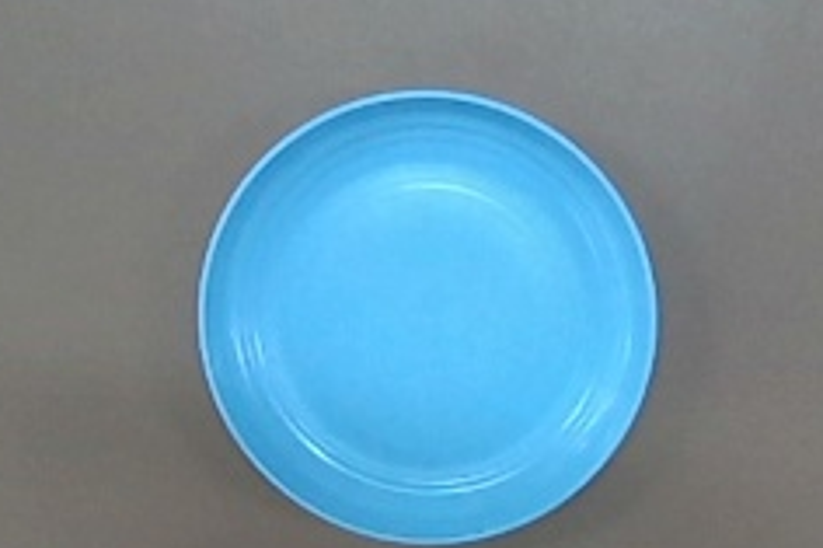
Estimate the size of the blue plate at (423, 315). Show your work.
Real size ≈ 19.9 cm
Opposite edges: (197, 319), (657, 319)
Size in pixels = 657 - 197 = 460 px
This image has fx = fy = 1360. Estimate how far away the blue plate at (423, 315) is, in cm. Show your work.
Distance = focal length × real size / size in pixels = 1360 × 19.9 / 460 = 58.8 cm
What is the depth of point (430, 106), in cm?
57.2
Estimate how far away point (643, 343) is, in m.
0.584
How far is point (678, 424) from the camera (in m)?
0.614
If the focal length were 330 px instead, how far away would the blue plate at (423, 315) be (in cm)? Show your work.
Distance = focal length × real size / size in pixels = 330 × 19.9 / 460 = 14.3 cm
